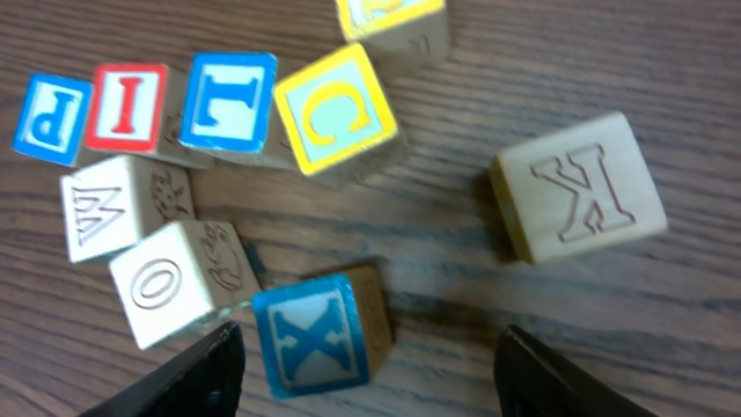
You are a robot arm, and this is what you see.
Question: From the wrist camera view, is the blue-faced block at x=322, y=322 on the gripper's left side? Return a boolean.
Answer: true

